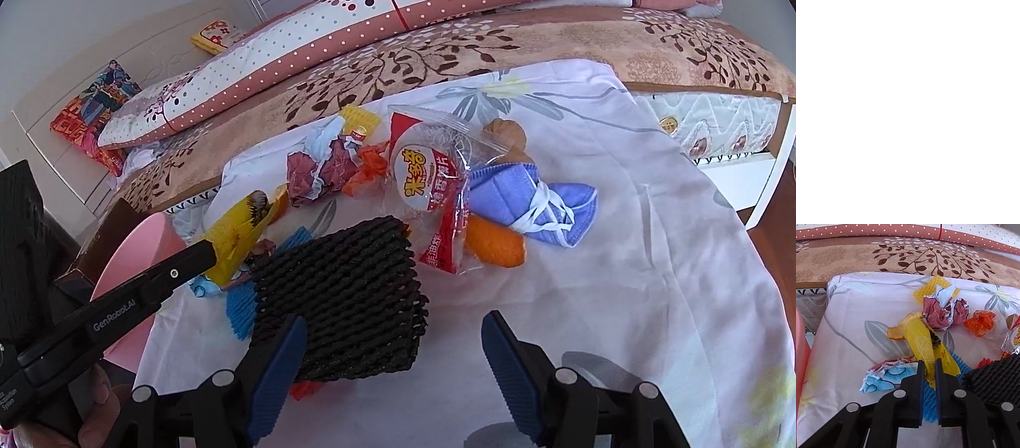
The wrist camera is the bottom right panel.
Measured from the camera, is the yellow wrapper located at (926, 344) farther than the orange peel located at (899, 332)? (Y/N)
N

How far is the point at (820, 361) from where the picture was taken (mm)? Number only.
168

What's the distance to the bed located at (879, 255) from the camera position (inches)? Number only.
13.8

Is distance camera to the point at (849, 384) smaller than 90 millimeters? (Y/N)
N

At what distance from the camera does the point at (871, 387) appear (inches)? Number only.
5.8

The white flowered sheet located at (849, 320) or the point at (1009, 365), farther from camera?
white flowered sheet located at (849, 320)

